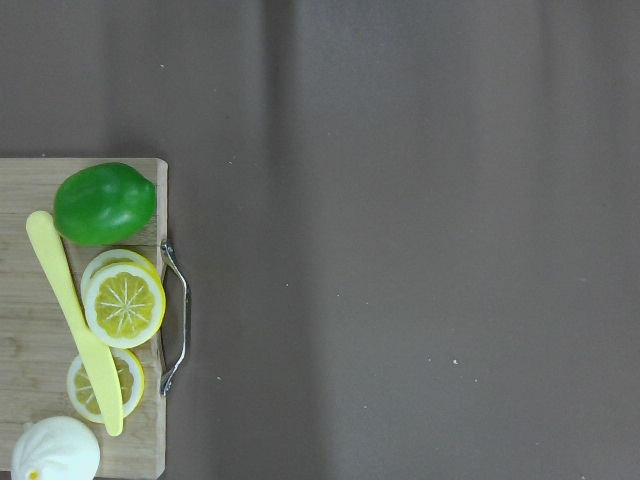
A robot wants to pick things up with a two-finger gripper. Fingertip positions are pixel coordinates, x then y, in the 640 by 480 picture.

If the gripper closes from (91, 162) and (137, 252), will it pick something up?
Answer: Yes

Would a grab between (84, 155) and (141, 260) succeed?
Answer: Yes

